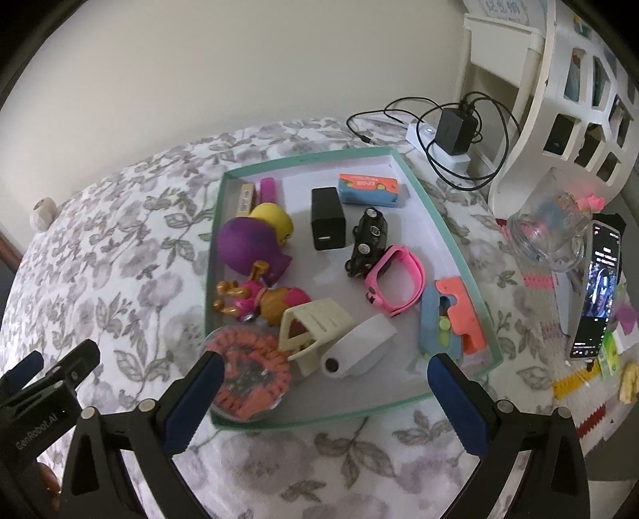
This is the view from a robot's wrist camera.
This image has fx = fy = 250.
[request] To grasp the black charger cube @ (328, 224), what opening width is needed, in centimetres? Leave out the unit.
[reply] 2.9
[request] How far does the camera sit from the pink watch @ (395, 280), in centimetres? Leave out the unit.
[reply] 21.9
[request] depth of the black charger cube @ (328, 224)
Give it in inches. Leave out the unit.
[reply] 8.3
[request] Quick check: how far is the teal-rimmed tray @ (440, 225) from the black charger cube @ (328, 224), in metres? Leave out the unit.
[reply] 0.114
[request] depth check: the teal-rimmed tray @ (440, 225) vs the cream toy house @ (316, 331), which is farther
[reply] teal-rimmed tray
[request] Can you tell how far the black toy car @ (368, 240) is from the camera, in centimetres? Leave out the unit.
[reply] 20.7
